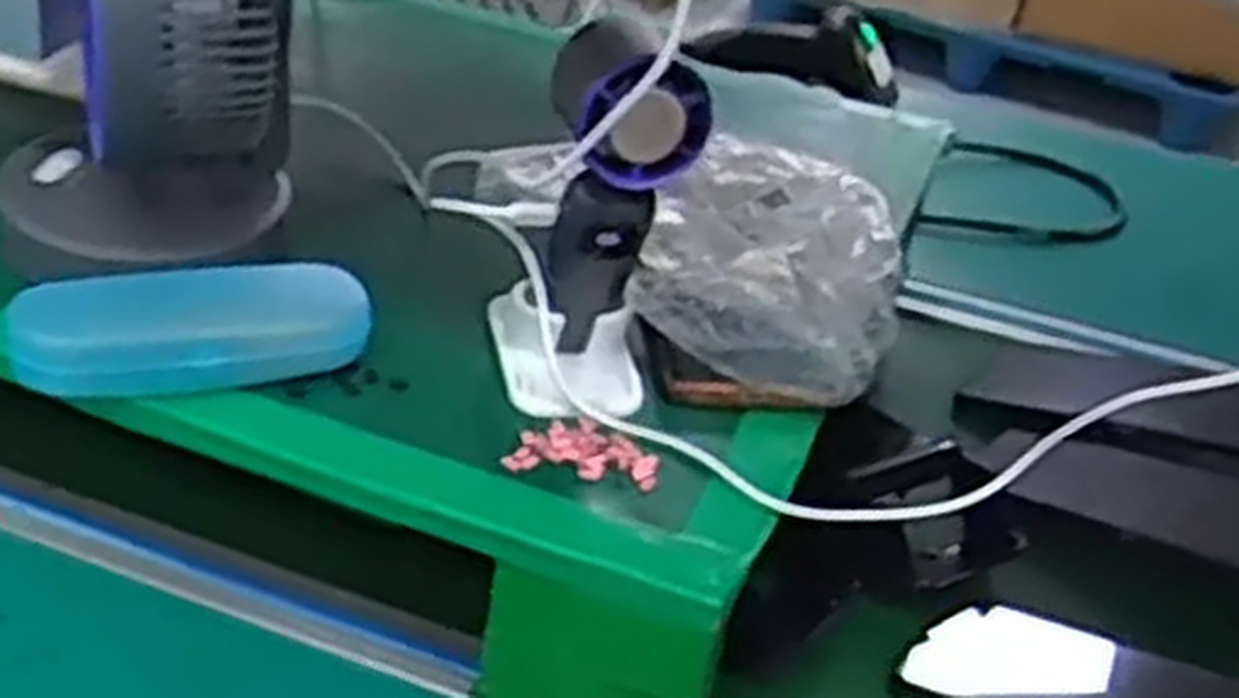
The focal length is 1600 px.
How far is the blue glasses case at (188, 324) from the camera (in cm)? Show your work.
Edges: (4, 345), (373, 319)
Real span ≈ 15.8 cm
Span in pixels = sqrt((373 - 4)^2 + (345 - 319)^2) = 370 px
Distance from the camera = focal length * real span / span in pixels = 1600 * 15.8 / 370 = 68.3 cm
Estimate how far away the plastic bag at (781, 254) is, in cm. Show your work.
Edges: (643, 244), (895, 323)
Real span ≈ 12.3 cm
Span in pixels = sqrt((895 - 643)^2 + (323 - 244)^2) = 264 px
Distance from the camera = focal length * real span / span in pixels = 1600 * 12.3 / 264 = 74.5 cm
